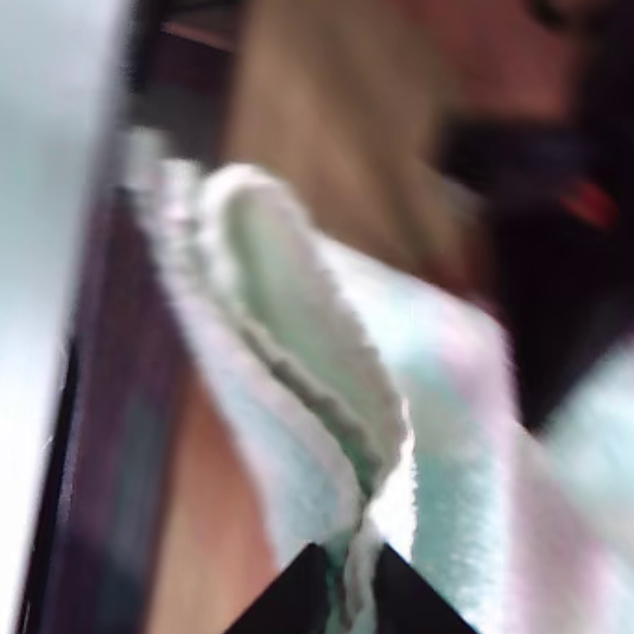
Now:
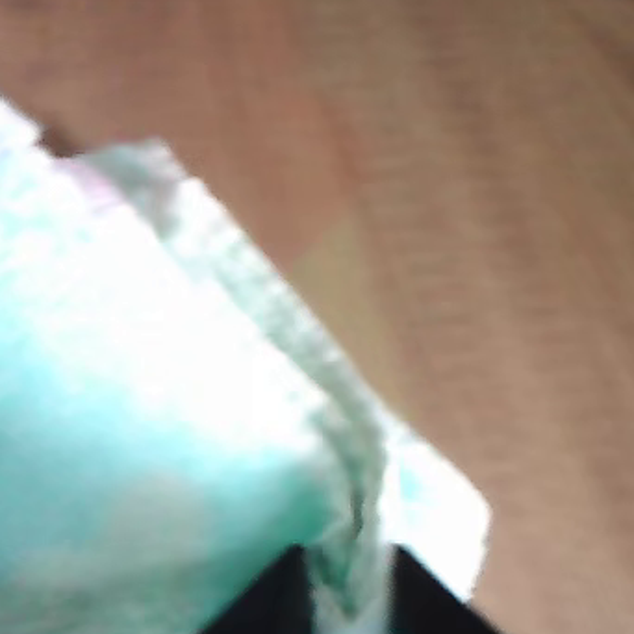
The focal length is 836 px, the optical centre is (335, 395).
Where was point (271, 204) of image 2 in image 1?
out of view
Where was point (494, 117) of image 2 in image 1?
out of view
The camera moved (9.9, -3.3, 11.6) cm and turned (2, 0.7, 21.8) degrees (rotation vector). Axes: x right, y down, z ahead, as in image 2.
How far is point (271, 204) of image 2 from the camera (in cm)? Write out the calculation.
Same point in image 1: out of view, so can't triangulate
Depth by eye: about 18.7 cm
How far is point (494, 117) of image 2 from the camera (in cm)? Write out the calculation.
Same point in image 1: out of view, so can't triangulate
Depth by eye: about 21.4 cm
